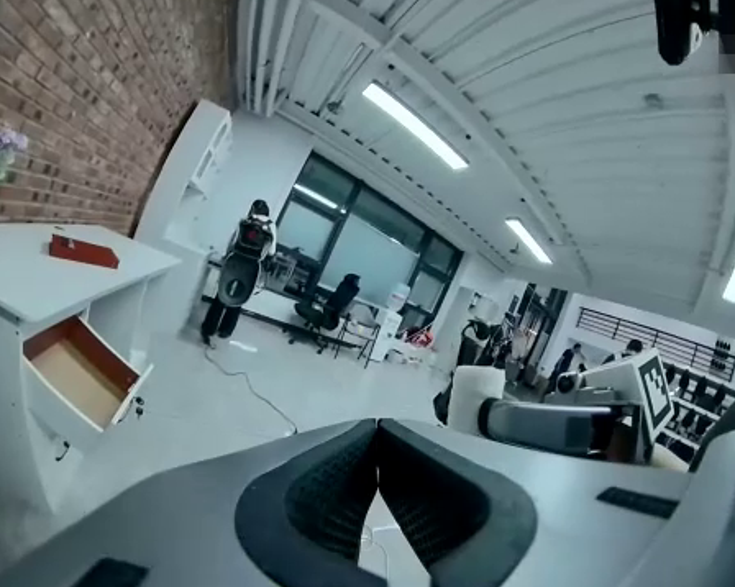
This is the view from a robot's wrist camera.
> Tell me the distance between the camera and the spot at pixel (297, 143). In feet, please. Digits only.
10.1
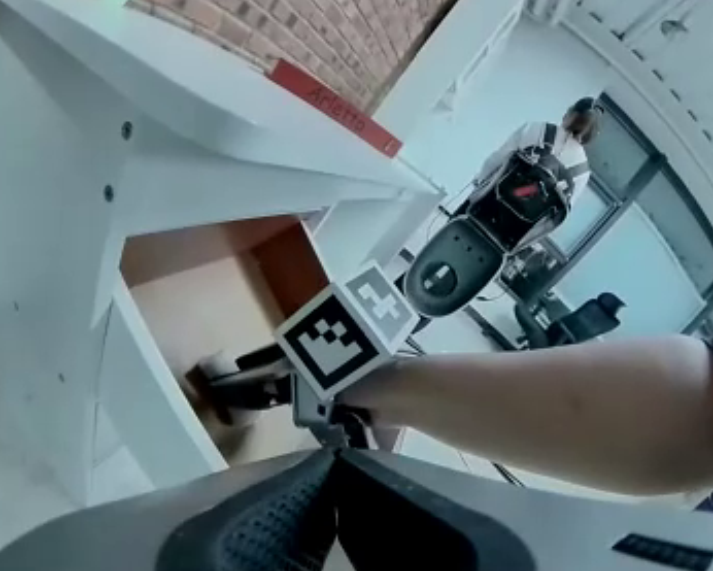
> Tell me the distance between the camera and the spot at pixel (557, 304). In feet, please. Digits only.
10.1
